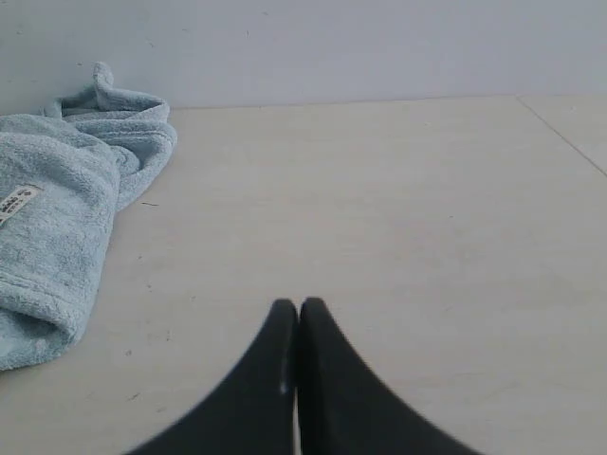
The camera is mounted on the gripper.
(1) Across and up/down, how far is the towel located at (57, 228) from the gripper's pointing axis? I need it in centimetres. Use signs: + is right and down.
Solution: (-19.3, 7.7)
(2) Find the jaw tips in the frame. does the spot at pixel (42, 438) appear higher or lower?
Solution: lower
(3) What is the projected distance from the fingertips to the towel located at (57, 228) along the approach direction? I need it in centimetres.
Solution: 25.0
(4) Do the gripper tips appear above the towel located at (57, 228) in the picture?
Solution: no
